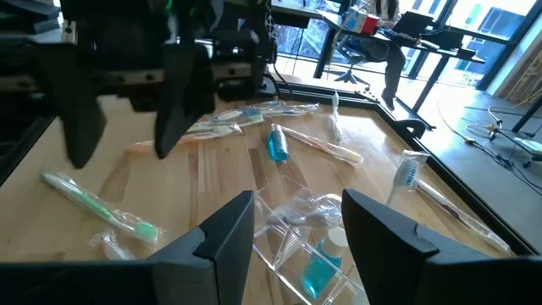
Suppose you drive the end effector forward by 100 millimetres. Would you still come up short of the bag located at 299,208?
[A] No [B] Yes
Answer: B
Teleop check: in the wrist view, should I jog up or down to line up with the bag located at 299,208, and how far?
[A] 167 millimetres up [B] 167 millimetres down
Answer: B
